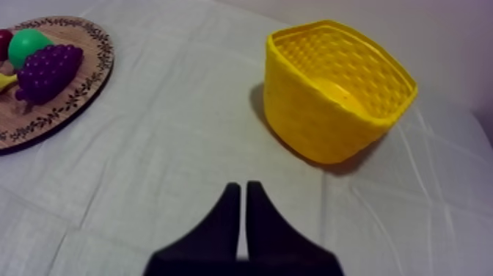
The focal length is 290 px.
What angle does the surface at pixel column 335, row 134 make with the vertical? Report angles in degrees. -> About 9 degrees
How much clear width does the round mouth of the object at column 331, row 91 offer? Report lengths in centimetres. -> About 20.7 centimetres
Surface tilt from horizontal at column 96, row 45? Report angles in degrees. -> About 3 degrees
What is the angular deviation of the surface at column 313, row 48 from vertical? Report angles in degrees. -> About 14 degrees
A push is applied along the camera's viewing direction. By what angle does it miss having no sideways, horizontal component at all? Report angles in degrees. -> About 42 degrees
